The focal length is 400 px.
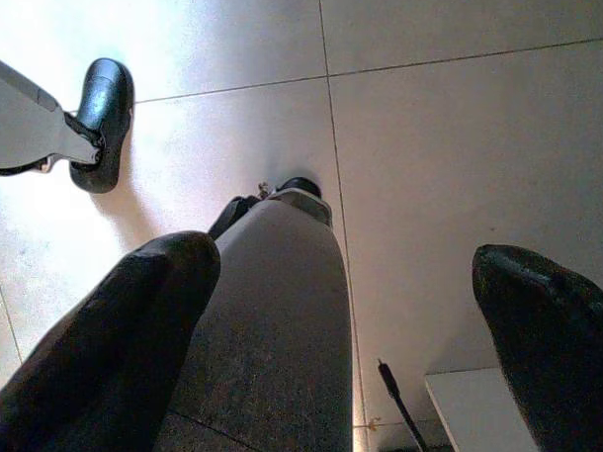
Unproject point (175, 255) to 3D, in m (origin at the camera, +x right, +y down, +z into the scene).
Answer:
(-0.025, 0.006, 0.080)

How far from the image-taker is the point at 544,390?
73 millimetres

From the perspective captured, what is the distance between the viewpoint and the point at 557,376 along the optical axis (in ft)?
0.229

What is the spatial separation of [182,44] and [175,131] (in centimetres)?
11.9

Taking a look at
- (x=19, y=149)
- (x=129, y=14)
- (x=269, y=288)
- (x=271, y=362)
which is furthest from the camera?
(x=129, y=14)

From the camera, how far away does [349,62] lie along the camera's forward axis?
537 mm

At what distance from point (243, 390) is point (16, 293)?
0.737 meters

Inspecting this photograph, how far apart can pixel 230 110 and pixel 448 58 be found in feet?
1.005

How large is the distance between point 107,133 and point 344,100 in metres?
0.342

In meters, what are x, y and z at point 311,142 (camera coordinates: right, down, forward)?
(0.015, -0.120, 0.579)

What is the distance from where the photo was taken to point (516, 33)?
51.7 centimetres

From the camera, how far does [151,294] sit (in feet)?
0.227

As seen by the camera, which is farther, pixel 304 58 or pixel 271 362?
pixel 304 58

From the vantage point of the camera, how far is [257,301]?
0.118 meters

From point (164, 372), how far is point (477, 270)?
0.074 metres

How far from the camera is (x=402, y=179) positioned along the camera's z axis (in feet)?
1.920

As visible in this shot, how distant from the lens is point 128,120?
1.928ft

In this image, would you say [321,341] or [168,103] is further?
[168,103]

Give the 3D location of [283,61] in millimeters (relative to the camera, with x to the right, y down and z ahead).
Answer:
(-25, -225, 545)

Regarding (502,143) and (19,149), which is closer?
(19,149)

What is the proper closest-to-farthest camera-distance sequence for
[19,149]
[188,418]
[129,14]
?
[188,418] → [19,149] → [129,14]

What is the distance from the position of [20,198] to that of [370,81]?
55.7 cm

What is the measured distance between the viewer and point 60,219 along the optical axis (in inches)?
24.75
